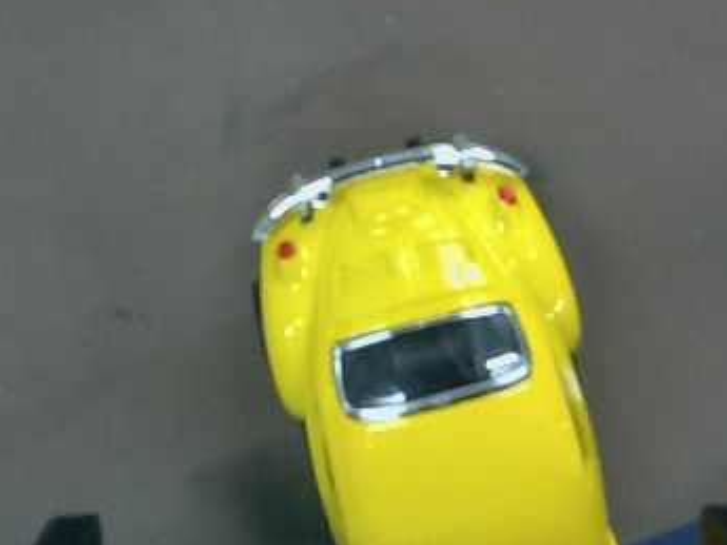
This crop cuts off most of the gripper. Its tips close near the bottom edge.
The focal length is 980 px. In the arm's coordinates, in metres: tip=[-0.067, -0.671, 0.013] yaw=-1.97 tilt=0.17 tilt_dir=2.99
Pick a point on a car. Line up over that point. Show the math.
Car: pixel (418, 314)
Where the gripper would land: (394, 531)
Offset right in the picture ≈ 0.001 m
Offset up in the picture ≈ 0.047 m
Picture right, in the arm's axes = (cos(yaw), sin(yaw)) = (cos(-1.97), sin(-1.97)) = (-0.389, -0.921)
Picture up, in the arm's axes = (-sin(yaw), cos(yaw)) = (0.921, -0.389)
Move = offset right · picture right + offset up · picture up = 0.001 · (-0.389, -0.921) + 0.047 · (0.921, -0.389) = (0.043, -0.019) m
Target = tip + move = (-0.067, -0.671) + (0.043, -0.019) = (-0.024, -0.690) m
Length of the move = √(0.043² + (-0.019)²) = 0.047 m
Lined up to begin with (within 0.02 m)? 0.047 ≥ 0.02, so no
